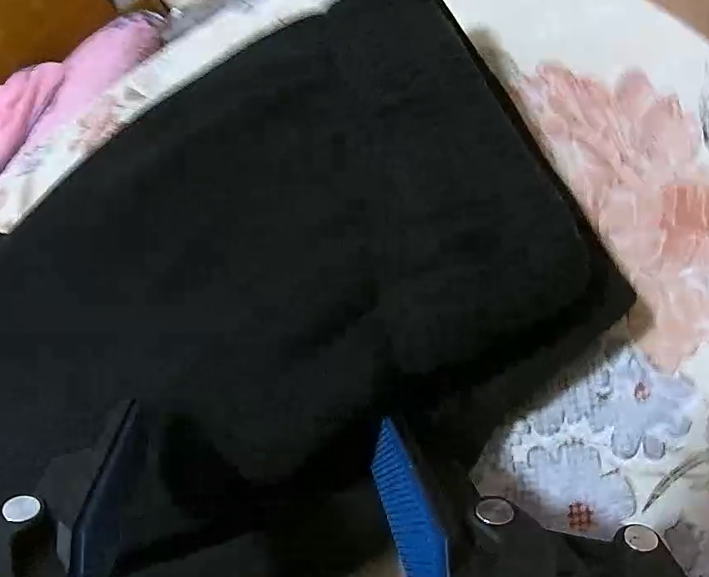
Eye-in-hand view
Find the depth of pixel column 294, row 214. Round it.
The depth of pixel column 294, row 214 is 15 cm.
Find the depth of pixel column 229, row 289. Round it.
The depth of pixel column 229, row 289 is 15 cm.
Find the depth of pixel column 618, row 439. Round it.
The depth of pixel column 618, row 439 is 12 cm.
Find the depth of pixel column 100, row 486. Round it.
The depth of pixel column 100, row 486 is 8 cm.
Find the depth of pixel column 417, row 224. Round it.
The depth of pixel column 417, row 224 is 12 cm.
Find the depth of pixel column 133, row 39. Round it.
The depth of pixel column 133, row 39 is 119 cm.
